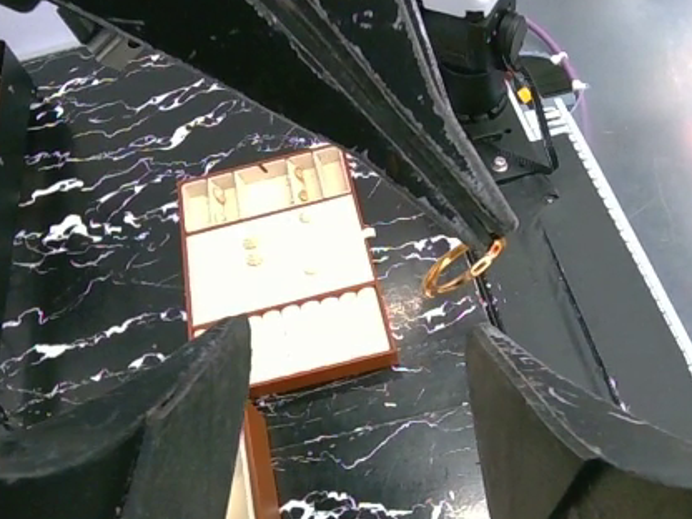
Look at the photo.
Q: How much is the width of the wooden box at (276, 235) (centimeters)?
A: 15.3 cm
